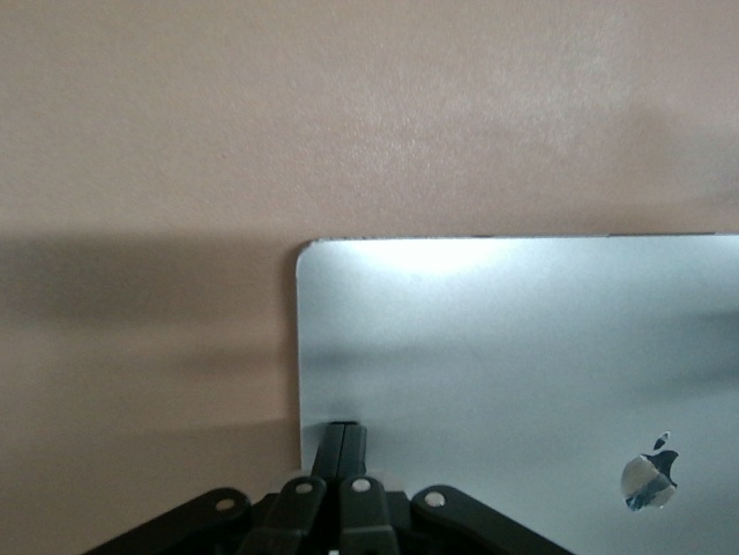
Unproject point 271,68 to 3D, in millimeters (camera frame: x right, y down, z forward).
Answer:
(-33, -69, 144)

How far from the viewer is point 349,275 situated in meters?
0.16

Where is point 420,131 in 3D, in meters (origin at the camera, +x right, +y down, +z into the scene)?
(0.017, -0.054, 0.159)

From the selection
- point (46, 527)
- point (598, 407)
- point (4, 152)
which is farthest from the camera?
point (598, 407)

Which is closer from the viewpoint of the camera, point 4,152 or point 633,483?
point 4,152

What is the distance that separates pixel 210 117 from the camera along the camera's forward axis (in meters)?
0.14

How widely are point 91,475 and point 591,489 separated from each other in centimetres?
20.3

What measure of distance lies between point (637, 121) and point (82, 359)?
224mm

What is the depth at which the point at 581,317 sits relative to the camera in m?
0.18

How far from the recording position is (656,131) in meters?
0.18

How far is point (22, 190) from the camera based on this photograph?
135 mm

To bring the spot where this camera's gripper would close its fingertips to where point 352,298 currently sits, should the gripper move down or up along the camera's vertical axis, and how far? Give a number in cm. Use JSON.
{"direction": "up", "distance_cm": 5.7}

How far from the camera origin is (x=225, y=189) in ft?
0.48

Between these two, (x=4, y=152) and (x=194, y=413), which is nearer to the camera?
(x=4, y=152)

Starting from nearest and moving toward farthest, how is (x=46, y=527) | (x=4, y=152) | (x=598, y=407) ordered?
1. (x=4, y=152)
2. (x=46, y=527)
3. (x=598, y=407)

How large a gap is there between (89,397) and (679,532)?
0.27 meters

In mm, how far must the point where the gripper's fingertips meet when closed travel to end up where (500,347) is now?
72

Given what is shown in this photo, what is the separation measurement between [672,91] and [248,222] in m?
0.17

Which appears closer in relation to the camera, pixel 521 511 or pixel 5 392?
pixel 5 392

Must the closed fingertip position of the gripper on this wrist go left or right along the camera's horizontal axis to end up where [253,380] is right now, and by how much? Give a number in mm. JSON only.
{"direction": "left", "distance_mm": 33}

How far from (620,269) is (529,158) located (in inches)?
2.36

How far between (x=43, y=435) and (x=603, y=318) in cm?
21.2

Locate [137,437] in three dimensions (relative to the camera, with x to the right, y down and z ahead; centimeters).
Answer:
(-8.3, 5.4, 15.6)

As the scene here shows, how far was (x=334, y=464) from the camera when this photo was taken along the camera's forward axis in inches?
5.22

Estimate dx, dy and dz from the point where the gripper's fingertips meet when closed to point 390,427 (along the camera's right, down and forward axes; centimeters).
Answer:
(1.7, -0.7, 0.7)

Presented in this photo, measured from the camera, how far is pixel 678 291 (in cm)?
19.1

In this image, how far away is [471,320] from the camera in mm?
170
